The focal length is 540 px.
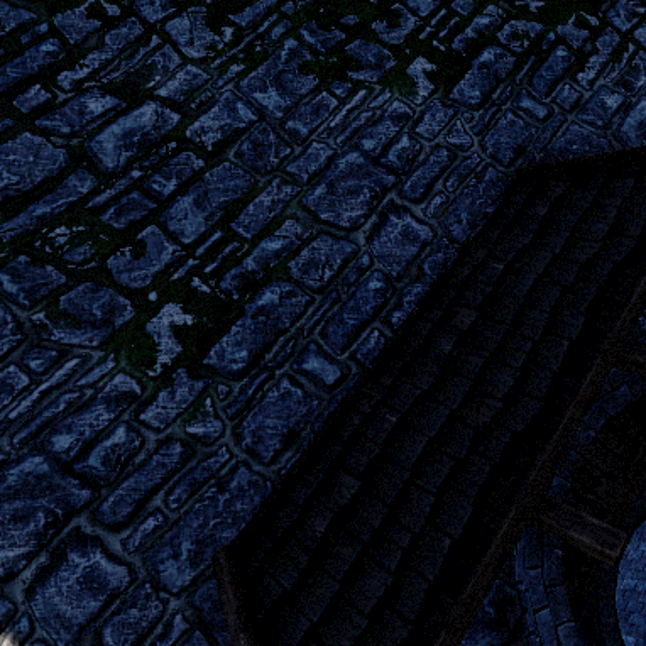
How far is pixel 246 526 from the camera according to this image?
146 inches

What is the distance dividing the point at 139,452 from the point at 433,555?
213 centimetres

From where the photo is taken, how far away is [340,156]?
4972 millimetres

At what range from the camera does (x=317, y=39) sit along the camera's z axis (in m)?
5.45

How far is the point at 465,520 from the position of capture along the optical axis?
321cm

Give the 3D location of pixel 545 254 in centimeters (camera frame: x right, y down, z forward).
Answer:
(182, -55, 437)

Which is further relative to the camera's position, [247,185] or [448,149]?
[448,149]

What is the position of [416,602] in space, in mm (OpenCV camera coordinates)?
(548, 1628, 3007)

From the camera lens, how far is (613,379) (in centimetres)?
430

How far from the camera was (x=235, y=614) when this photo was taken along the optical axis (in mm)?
3242

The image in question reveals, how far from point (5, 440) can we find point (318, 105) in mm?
3782

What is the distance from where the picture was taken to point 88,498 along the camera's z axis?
368 centimetres

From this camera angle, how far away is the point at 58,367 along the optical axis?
3.99m

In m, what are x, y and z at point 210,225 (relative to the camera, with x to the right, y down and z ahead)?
(-0.91, -0.78, 4.56)

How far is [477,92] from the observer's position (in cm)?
545

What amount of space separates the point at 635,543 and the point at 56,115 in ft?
34.8

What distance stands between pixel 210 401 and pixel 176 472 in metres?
0.55

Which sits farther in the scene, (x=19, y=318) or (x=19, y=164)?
(x=19, y=164)

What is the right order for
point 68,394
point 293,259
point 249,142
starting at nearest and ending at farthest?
point 68,394 < point 293,259 < point 249,142

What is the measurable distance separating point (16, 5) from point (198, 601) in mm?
5276

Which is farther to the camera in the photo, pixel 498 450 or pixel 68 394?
pixel 68 394

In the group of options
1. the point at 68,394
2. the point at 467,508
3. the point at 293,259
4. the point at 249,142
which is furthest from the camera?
the point at 249,142

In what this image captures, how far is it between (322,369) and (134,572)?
6.24ft
